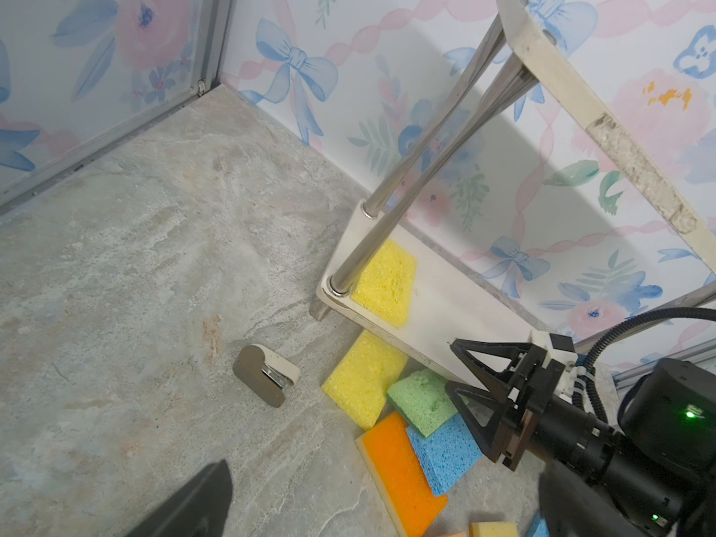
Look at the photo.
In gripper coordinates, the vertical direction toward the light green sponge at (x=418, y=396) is down.
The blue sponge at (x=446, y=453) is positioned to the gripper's right.
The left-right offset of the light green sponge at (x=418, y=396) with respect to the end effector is 4.7 cm right.
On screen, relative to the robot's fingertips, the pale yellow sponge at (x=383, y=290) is higher.
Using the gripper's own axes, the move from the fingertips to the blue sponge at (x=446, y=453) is 8.2 cm right, 25.8 cm down and 21.4 cm forward.
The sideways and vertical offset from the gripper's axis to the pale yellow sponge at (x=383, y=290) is 0.4 cm right and 8.9 cm down.
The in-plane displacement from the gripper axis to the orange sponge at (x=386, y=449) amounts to 0.6 cm right and 22.8 cm down.
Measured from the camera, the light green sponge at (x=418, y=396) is 40.7 cm away.
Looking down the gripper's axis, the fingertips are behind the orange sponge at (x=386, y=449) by 19.6 cm.
